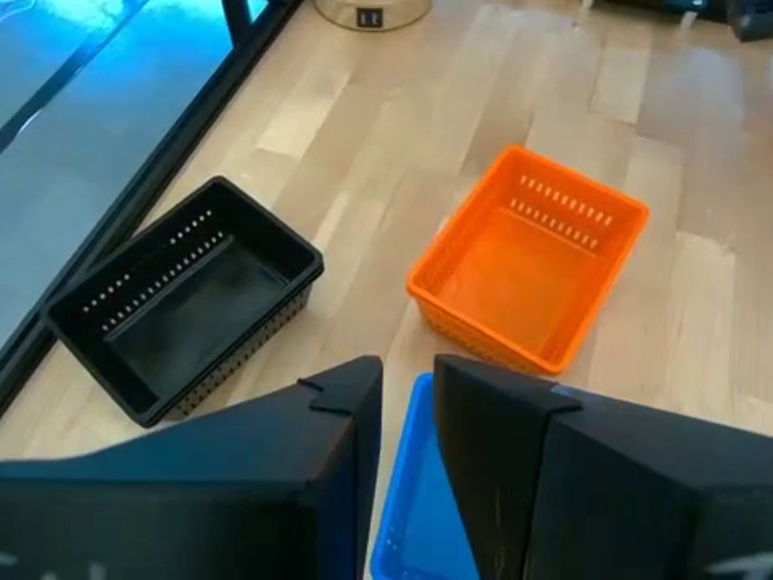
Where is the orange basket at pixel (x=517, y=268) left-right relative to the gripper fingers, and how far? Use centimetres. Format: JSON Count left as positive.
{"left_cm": -11.6}

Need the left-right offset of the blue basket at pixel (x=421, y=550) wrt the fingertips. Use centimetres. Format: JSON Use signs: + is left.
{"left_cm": -2.7}

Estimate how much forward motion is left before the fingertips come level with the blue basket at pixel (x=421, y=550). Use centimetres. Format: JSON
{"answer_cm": 14.5}

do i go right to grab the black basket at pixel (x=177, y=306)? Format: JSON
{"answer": false}

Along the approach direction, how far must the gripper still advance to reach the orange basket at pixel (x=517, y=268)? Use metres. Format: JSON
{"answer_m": 0.305}

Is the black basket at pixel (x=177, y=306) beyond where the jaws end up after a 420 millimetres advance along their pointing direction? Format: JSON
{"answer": false}

